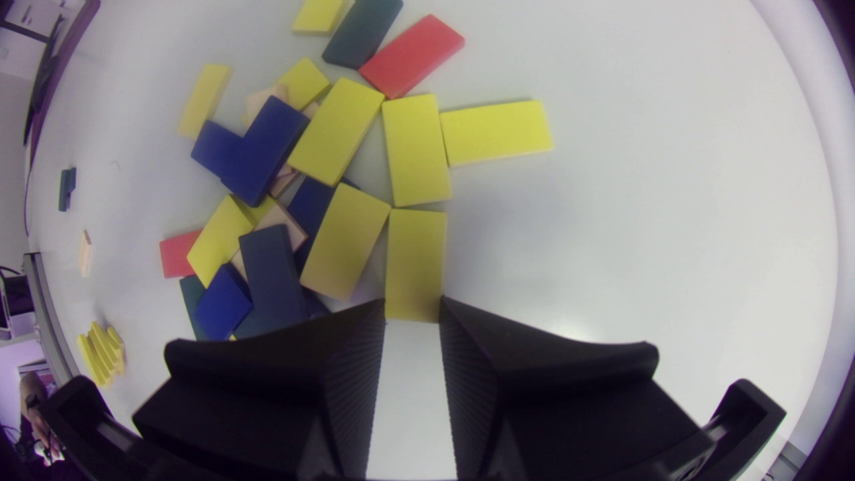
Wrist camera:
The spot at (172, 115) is 0.0 cm above the table.
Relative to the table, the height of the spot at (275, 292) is 1.7 cm.
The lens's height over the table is 11.6 cm.
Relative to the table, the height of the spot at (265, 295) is 1.7 cm.
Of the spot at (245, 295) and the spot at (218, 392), the spot at (218, 392) is higher.
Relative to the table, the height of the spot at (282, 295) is 1.7 cm.
